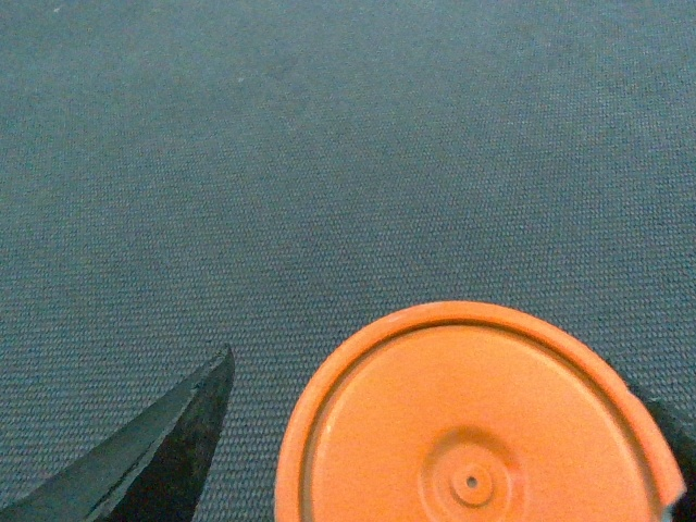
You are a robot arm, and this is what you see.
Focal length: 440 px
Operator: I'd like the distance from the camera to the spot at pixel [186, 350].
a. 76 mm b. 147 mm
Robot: b. 147 mm
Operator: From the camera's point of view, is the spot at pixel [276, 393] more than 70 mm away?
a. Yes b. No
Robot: a. Yes
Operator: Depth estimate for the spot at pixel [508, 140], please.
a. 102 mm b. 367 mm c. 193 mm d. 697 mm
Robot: c. 193 mm
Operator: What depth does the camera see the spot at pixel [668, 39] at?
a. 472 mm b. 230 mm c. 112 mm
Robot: b. 230 mm
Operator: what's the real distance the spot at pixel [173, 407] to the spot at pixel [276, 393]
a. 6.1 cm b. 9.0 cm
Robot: a. 6.1 cm
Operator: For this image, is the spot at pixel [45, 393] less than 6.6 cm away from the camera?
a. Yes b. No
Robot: b. No
